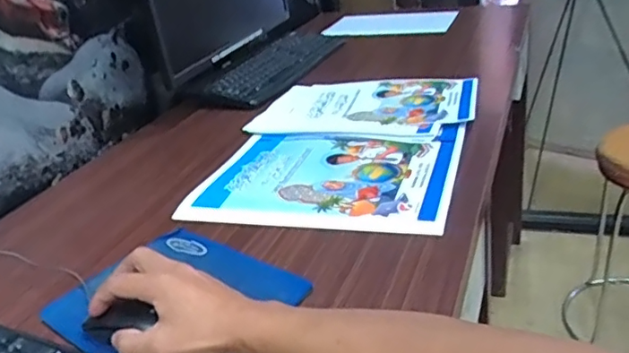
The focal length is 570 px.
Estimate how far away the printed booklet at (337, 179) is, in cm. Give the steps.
Edge pixels: (180, 203), (451, 201)
Actual size ≈ 35.2 cm
Size in pixels = √((451 − 180)² + (203 − 201)²) = 271 px
Depth = focal length × actual size ÷ size in pixels = 570 × 35.2 ÷ 271 = 74.0 cm
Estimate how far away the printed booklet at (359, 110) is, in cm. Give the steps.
Edge pixels: (255, 116), (475, 112)
Actual size ≈ 35.6 cm
Size in pixels = √((475 − 255)² + (116 − 112)²) = 220 px
Depth = focal length × actual size ÷ size in pixels = 570 × 35.6 ÷ 220 = 92.2 cm
